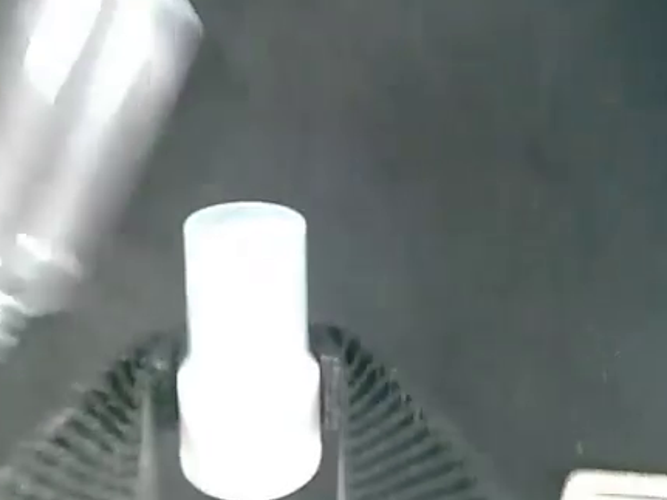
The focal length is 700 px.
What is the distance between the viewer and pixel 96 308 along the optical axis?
0.711 ft

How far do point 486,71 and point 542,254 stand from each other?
0.066m

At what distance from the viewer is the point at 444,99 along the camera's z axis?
0.234 metres

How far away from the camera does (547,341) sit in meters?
0.253

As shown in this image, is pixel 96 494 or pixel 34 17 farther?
pixel 34 17

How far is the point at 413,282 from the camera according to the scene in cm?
23.9

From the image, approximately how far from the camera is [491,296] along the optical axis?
24.6 cm

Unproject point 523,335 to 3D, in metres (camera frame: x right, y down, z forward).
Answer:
(0.067, 0.030, 0.251)

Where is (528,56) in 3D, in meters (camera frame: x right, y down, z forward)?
(0.065, -0.064, 0.238)

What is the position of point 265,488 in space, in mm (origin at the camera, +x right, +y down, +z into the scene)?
(-11, 40, 116)

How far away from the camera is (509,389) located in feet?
0.828

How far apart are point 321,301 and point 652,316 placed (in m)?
0.122

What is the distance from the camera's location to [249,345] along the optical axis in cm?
11.2

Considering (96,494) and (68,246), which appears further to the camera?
(68,246)

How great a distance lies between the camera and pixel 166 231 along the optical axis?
21.8 centimetres

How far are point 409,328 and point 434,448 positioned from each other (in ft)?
0.470

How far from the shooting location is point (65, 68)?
0.610 ft

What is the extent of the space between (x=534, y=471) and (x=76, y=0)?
217 mm

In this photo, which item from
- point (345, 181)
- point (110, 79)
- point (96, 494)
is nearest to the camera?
point (96, 494)

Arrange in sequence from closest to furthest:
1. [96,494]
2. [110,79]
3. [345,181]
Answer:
[96,494]
[110,79]
[345,181]

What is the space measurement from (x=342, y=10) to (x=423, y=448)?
161 millimetres

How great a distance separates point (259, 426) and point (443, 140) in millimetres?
146
